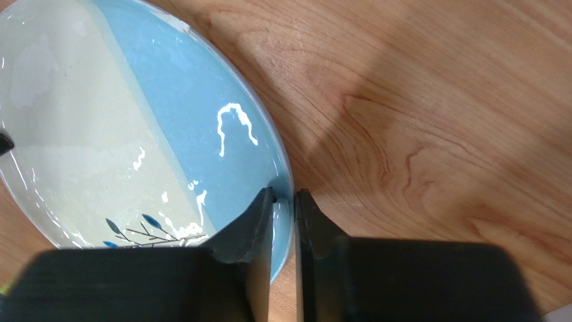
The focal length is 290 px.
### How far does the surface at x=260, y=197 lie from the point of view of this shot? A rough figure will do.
13 centimeters

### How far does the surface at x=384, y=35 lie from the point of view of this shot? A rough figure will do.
11 centimeters

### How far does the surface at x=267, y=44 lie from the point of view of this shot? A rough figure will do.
13 centimeters

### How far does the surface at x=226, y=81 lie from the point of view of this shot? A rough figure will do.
14 centimeters

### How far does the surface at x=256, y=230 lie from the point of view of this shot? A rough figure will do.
9 centimeters

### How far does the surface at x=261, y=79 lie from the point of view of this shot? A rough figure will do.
14 centimeters

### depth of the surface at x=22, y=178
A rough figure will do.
21 centimeters

